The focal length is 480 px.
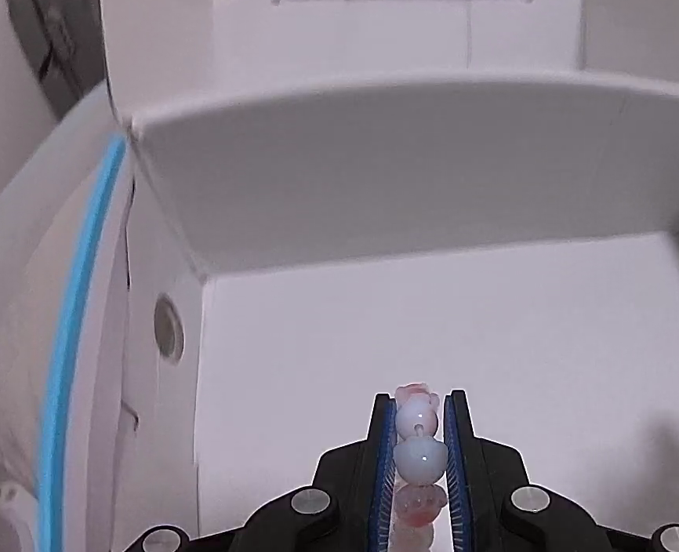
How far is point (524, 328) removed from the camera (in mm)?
254

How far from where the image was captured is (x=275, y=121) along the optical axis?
0.674 feet

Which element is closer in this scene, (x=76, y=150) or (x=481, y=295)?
(x=481, y=295)

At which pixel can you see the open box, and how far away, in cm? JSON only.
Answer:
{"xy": [500, 330], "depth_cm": 25.5}

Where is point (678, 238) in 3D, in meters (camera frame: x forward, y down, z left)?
(0.277, -0.029, -0.236)

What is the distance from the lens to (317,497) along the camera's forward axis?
0.076m

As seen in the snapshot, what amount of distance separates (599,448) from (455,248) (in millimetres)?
144

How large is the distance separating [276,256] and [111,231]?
4.60 inches

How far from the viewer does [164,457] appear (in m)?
0.198

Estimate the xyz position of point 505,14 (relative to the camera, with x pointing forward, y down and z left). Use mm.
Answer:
(377, -243, -142)

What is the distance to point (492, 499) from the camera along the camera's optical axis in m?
0.074

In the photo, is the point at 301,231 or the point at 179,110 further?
the point at 301,231

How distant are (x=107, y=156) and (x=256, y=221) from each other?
0.302 ft

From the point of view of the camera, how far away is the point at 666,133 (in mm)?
212

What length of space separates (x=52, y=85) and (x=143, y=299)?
0.663m

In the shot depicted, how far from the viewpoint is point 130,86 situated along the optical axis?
0.205 meters

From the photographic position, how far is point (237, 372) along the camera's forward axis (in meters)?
0.257

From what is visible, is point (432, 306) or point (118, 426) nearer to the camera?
point (118, 426)
